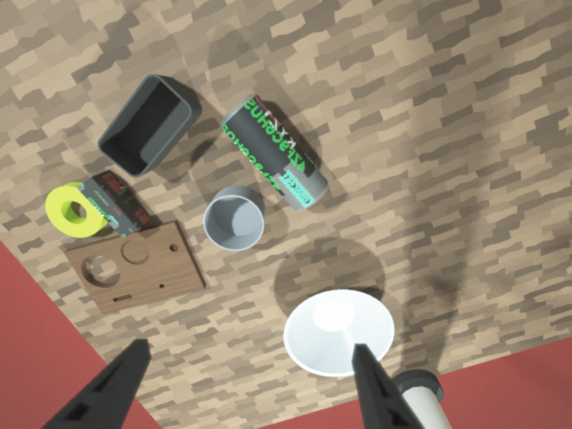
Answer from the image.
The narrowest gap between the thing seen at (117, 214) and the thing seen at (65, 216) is 0.6 cm.
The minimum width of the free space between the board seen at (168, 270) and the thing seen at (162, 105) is 7.1 cm.
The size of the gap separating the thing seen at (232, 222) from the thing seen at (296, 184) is 2.7 cm.
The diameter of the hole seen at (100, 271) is 5.3 cm.
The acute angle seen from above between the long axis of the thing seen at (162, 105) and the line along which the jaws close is 47°.
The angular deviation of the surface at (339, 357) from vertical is 42°.
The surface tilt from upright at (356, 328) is 45°.
